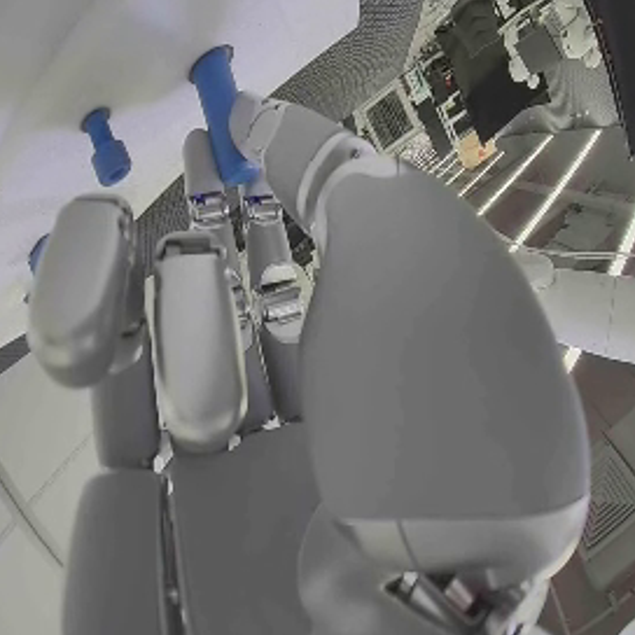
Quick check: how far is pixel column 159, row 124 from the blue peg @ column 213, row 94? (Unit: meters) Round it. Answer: Best guess: 0.04 m.
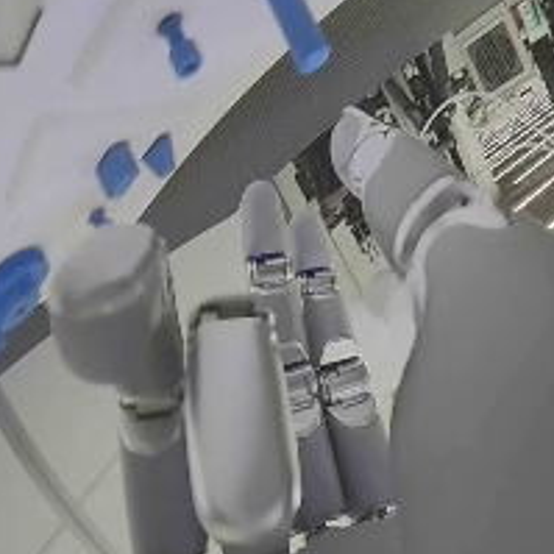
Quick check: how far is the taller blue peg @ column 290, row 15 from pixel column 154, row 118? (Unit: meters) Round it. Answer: Best guess: 0.10 m.
